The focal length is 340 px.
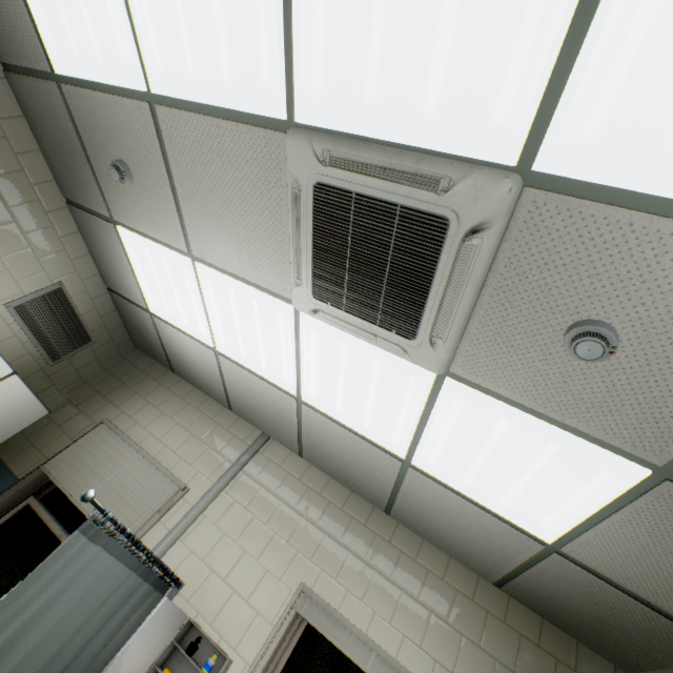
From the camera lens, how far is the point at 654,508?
5.16ft

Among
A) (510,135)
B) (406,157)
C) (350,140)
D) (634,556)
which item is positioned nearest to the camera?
(510,135)

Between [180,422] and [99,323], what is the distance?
157 centimetres

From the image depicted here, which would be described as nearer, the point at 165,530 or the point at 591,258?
the point at 591,258

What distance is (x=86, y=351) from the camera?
13.2 ft

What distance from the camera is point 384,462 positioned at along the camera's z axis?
8.73ft

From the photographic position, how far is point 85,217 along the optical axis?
10.5 feet

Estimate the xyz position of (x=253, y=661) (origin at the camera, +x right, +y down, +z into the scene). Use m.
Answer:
(-0.58, 2.29, 2.37)

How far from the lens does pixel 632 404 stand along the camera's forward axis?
1366 mm

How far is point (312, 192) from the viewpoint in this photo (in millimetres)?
1567

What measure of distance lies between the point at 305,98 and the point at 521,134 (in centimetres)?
87

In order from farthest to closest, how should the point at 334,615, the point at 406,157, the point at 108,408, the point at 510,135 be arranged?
the point at 108,408 → the point at 334,615 → the point at 406,157 → the point at 510,135

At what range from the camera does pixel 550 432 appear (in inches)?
65.2

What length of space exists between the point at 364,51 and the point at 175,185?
1550mm

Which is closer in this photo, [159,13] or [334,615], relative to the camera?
[159,13]

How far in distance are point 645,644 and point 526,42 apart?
3347 millimetres

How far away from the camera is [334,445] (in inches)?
116

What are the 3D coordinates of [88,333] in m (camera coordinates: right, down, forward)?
(-2.90, -0.03, 3.94)

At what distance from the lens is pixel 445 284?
145 cm

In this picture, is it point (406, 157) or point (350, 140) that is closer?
point (406, 157)

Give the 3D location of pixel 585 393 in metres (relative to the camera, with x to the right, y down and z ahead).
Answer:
(1.07, 0.25, 1.45)

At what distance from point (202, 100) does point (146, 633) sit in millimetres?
3124

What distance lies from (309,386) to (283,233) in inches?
48.4
